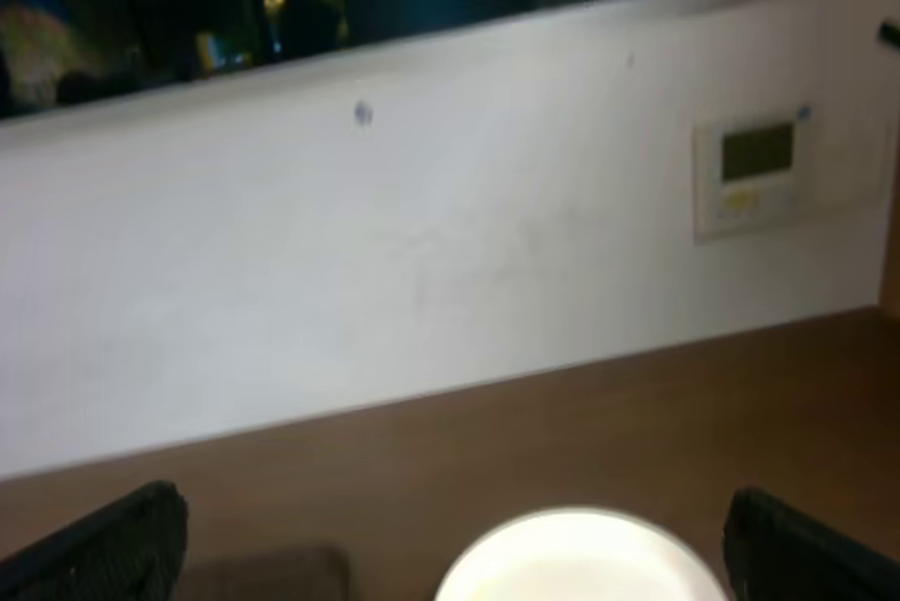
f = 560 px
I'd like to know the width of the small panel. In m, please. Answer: 0.133
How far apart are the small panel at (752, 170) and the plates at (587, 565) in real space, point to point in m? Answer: 0.455
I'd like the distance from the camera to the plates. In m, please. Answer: 0.411
